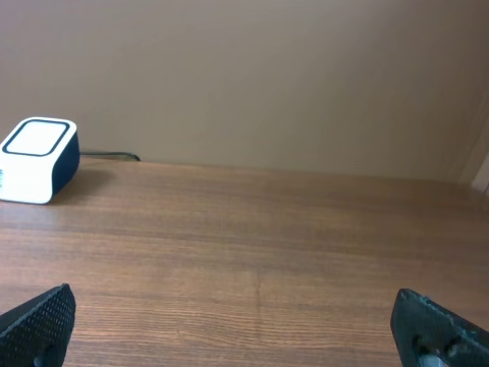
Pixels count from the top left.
how far in front of the tool tip is the small white box seen at (34, 162), along the approach
In centimetres, please. Number only.
34.0

so is the small white box seen at (34, 162) left of the tool tip or what
yes

